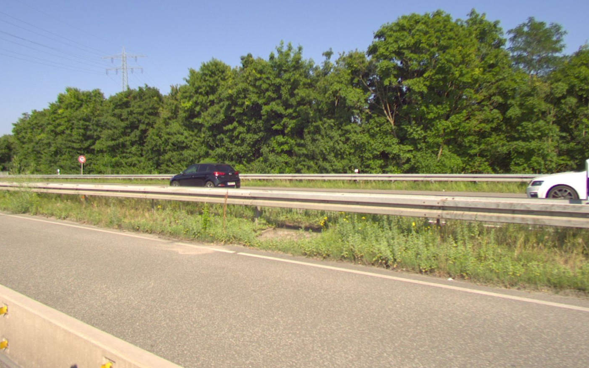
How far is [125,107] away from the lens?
1621 inches

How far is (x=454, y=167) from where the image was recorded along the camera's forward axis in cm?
2474

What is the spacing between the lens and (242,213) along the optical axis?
1046cm

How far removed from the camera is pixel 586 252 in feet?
19.7

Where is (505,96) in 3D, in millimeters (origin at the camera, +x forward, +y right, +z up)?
(26364, 12549, 5139)

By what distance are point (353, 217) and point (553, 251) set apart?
122 inches

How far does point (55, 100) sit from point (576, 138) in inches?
1958

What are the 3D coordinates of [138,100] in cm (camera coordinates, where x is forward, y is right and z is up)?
(4105, -1581, 826)

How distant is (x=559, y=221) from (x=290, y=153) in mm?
25927

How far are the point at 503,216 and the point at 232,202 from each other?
501cm

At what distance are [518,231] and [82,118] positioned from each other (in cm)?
4630

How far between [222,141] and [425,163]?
15554 millimetres

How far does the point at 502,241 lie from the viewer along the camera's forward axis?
21.5 feet

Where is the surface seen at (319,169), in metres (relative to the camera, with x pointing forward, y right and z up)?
(29.00, 1.64, 0.97)

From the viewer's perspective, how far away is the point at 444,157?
24.5 metres

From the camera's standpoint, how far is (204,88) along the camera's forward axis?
118ft

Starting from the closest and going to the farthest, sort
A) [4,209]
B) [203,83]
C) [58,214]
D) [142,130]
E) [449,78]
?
[58,214] < [4,209] < [449,78] < [203,83] < [142,130]

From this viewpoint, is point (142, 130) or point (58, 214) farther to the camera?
point (142, 130)

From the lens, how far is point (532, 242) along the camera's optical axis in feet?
22.1

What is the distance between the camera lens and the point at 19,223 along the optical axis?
11.9 m

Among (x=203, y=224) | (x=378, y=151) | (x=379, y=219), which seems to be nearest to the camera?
(x=379, y=219)

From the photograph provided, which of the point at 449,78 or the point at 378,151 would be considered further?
the point at 378,151

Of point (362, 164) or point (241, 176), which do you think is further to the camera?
point (362, 164)
